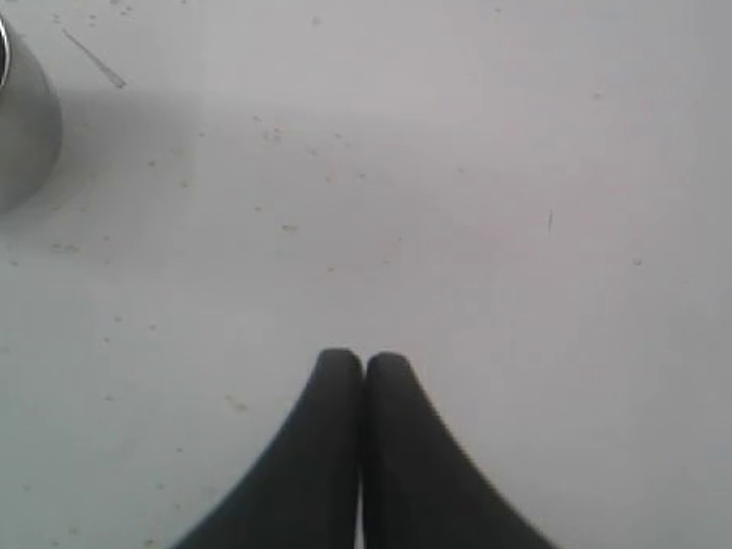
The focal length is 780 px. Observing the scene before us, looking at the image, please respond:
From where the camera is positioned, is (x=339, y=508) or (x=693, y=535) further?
(x=693, y=535)

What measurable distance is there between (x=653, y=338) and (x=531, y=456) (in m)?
0.079

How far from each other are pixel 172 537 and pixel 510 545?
0.857ft

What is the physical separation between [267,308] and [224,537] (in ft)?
0.878

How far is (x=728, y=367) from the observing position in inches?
13.96

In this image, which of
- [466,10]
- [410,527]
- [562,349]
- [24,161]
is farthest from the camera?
[466,10]

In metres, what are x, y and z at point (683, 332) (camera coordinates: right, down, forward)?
(0.144, 0.026, 0.357)

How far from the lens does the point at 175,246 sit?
0.340 meters

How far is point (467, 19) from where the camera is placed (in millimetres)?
393

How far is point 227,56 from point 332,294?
0.127m

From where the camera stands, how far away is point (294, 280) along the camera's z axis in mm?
343

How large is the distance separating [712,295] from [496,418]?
120mm

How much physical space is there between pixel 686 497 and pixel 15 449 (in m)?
0.272

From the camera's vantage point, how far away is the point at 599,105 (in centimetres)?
38.8

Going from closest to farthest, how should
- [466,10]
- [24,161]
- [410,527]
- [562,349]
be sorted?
1. [410,527]
2. [24,161]
3. [562,349]
4. [466,10]

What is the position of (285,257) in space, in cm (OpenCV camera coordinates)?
(-3.6, -0.7, 34.5)

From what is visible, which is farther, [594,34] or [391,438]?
[594,34]

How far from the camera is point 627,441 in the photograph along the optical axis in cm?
33.9

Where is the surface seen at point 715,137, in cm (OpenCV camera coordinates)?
(17.5, -6.9, 39.0)

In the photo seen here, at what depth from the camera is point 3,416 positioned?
31.3 centimetres

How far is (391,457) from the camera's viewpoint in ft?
0.292

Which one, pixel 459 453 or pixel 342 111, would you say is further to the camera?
pixel 342 111

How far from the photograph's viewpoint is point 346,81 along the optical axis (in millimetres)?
375
